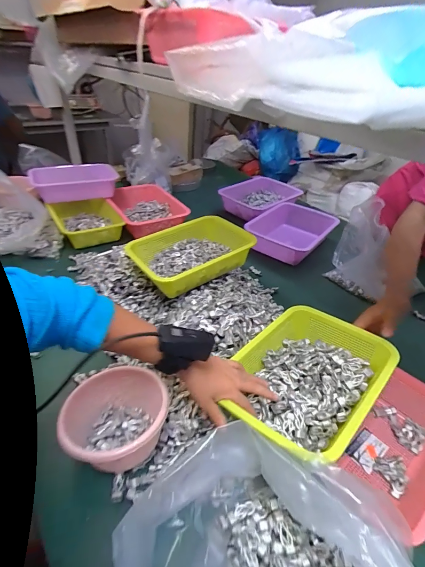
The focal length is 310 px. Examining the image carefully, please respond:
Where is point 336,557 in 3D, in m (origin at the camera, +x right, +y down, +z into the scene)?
(0.146, 0.322, 0.365)

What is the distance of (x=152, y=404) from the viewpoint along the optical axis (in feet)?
1.790

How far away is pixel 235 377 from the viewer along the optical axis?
44.7 cm

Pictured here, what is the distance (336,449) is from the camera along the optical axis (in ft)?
1.185

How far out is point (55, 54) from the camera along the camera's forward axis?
927 mm

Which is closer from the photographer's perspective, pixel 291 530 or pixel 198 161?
pixel 291 530

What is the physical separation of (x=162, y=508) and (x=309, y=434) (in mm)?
212

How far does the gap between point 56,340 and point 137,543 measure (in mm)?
239

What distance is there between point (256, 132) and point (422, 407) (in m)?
1.738

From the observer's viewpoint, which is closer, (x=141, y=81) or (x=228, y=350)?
(x=228, y=350)

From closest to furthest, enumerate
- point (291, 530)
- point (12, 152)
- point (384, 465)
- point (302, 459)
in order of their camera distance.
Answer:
point (302, 459) → point (291, 530) → point (384, 465) → point (12, 152)

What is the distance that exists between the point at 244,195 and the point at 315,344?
802 mm

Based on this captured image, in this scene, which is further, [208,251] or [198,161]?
[198,161]

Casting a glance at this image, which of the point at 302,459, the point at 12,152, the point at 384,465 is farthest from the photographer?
the point at 12,152

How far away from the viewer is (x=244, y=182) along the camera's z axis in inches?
48.72

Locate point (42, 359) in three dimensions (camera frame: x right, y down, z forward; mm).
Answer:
(-335, 149, 612)

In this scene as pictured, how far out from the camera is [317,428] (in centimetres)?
41.7

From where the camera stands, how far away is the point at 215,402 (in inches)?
16.77

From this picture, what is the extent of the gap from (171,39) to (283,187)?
2.393ft

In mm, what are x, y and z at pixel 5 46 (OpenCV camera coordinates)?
(-1191, -1359, 1782)

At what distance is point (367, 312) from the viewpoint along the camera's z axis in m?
0.586

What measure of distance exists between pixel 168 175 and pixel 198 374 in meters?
0.985

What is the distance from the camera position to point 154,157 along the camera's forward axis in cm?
114.5
